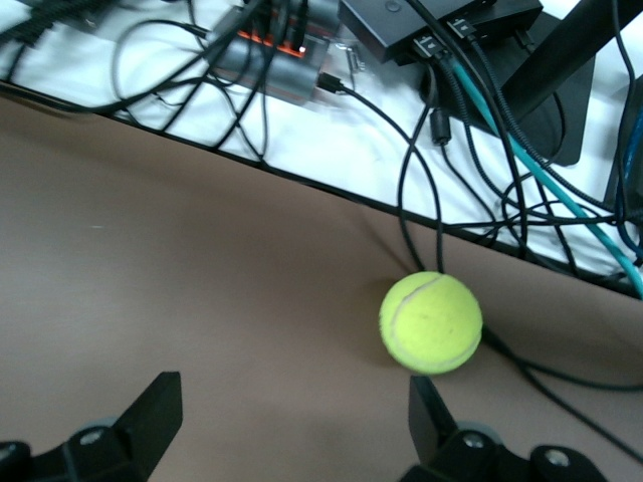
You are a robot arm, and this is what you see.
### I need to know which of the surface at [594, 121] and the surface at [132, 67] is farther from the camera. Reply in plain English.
The surface at [594, 121], by depth.

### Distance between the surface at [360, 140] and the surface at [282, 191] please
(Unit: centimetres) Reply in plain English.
They're about 9.4 centimeters apart.

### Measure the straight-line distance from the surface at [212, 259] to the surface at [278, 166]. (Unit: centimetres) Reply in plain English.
Close to 10.1 centimeters.

